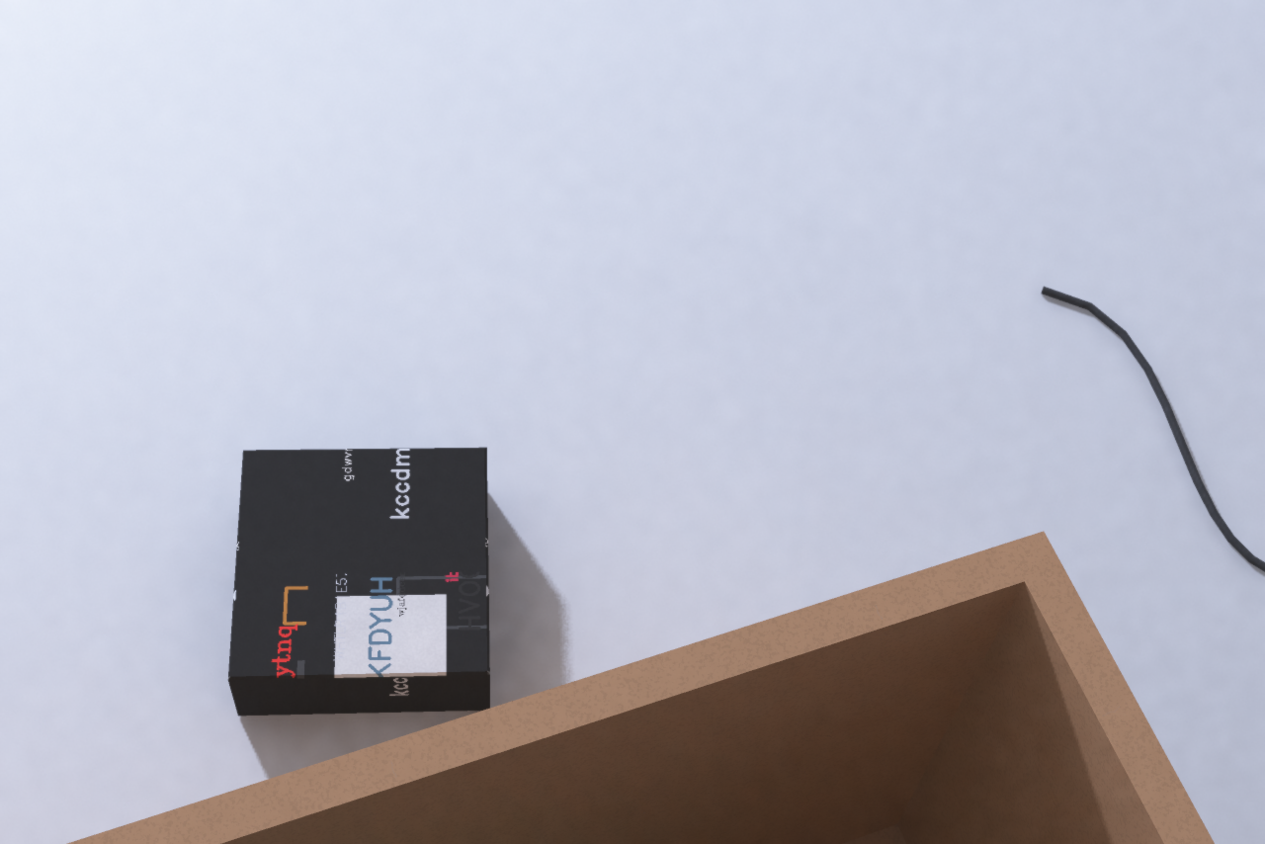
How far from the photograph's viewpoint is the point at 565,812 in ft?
1.551

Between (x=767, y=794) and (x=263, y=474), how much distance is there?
20.3 centimetres

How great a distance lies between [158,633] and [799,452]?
227 mm

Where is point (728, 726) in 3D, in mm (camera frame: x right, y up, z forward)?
(24, -74, 464)

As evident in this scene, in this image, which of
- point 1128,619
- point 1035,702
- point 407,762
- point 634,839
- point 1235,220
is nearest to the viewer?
point 407,762

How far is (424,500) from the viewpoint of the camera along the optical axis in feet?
2.021

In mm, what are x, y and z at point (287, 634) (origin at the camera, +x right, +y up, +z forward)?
(-107, -66, 588)

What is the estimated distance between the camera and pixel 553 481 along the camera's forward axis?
657 mm

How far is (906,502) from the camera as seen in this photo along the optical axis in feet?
2.170

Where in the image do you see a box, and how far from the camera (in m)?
(361, 582), 0.599 m

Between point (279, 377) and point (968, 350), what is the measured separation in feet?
0.819

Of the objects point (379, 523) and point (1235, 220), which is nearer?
point (379, 523)

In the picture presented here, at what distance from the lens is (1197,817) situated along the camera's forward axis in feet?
1.396

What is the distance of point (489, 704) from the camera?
60.5 cm

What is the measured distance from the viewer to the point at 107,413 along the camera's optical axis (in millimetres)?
660

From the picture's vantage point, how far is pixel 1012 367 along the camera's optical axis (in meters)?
0.695

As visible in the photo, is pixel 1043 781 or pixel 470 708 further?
pixel 470 708

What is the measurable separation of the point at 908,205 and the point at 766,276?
6.7 cm
